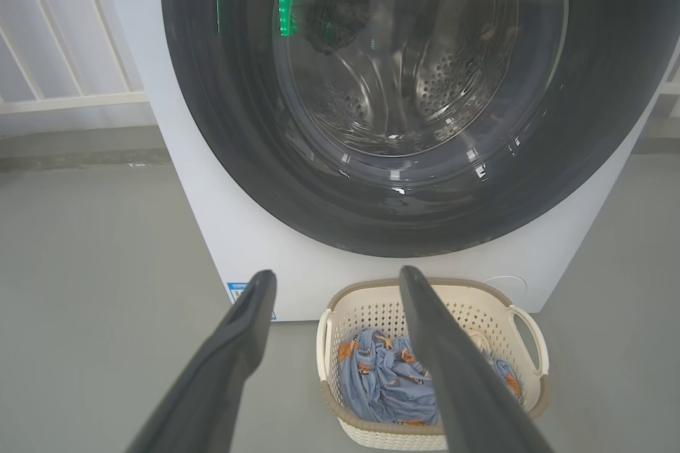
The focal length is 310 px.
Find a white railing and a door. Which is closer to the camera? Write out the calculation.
White railing: pixel (37, 101), depth: about 99.4 cm
Door: pixel (220, 127), depth: about 32.0 cm
Compare the depths: 32.0 < 99.4
Closer to the camera: door
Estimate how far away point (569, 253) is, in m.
0.48
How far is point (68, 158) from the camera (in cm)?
104.8
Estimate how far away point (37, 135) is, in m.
1.13
